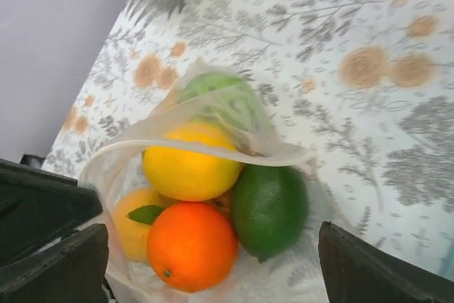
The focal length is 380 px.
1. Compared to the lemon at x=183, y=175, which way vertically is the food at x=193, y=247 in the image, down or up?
Down.
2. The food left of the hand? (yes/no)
Yes.
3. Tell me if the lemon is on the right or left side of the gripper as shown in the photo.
Left.
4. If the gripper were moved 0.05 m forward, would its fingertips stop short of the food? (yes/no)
Yes.
